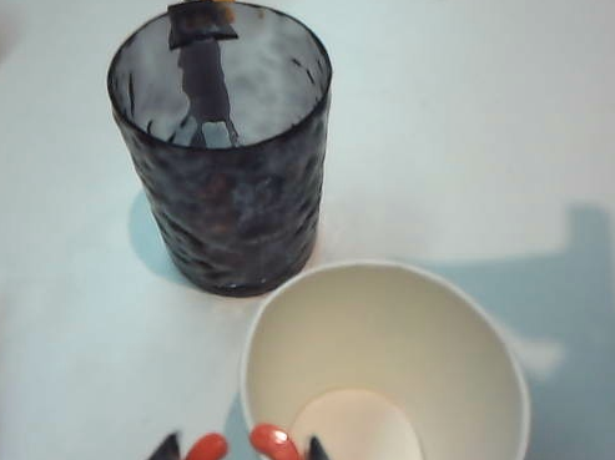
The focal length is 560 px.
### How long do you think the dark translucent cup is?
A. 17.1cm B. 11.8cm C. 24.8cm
B

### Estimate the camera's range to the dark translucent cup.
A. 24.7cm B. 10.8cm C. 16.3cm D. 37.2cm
A

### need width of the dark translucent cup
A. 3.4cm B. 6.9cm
B

